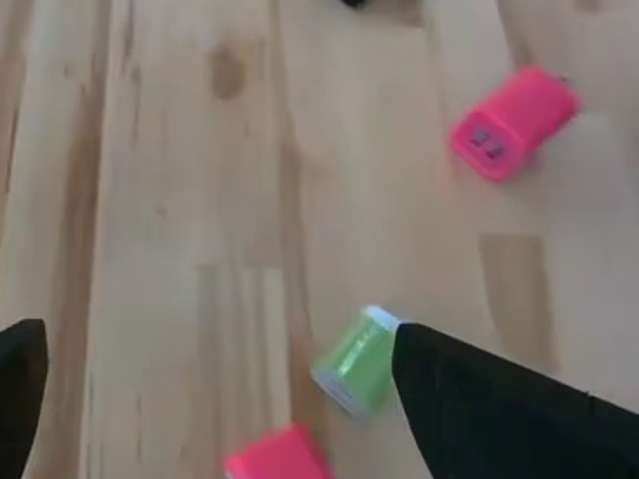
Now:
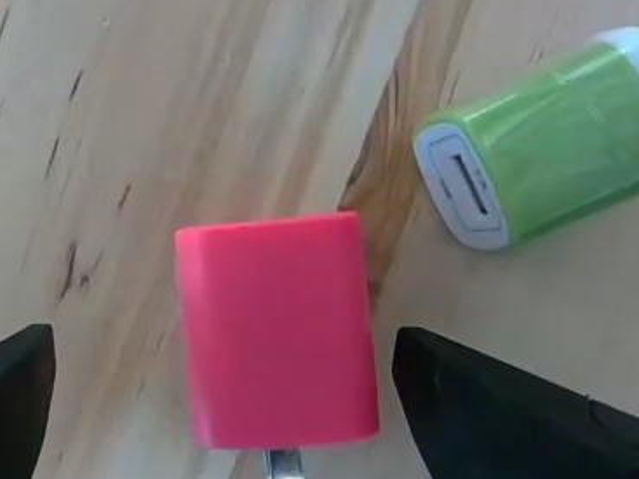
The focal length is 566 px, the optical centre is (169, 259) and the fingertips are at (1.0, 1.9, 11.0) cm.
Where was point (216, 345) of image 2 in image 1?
out of view
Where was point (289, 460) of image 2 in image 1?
out of view
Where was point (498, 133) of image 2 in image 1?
[345, 365]
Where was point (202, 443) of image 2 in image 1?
out of view
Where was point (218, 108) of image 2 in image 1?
[214, 393]
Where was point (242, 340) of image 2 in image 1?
out of view
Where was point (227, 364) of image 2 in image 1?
out of view
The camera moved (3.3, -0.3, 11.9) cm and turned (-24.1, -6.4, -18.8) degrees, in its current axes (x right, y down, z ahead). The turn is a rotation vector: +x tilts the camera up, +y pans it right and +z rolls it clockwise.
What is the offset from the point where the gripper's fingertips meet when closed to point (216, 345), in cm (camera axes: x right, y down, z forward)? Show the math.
Match in image 1: out of view, so can't triangulate
Estimated depth ≈ 9.4 cm
Right of the camera = (x - centre x) × depth / focal length = (216 - 169) × 9.4 / 566 = 0.8 cm
Down from the camera = (y - centre y) × depth / focal length = (345 - 259) × 9.4 / 566 = 1.4 cm
Offset = (right, down, depth) - fingertips = (0.8, 1.4, 9.4) - (1.0, 1.9, 11.0) = (-0.2, -0.5, -1.6) cm
Between the fingers? yes
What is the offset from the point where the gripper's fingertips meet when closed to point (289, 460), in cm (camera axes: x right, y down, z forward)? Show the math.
Match in image 1: out of view, so can't triangulate
Estimated depth ≈ 10.5 cm
Right of the camera = (x - centre x) × depth / focal length = (289 - 169) × 10.5 / 566 = 2.2 cm
Down from the camera = (y - centre y) × depth / focal length = (460 - 259) × 10.5 / 566 = 3.7 cm
Offset = (right, down, depth) - fingertips = (2.2, 3.7, 10.5) - (1.0, 1.9, 11.0) = (1.2, 1.8, -0.5) cm
Between the fingers? maybe
